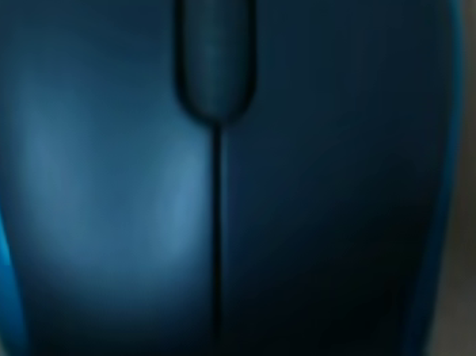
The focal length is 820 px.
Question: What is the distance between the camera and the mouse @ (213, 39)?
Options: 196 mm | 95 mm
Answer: 95 mm

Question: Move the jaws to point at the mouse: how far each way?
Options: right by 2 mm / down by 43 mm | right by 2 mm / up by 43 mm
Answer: right by 2 mm / up by 43 mm

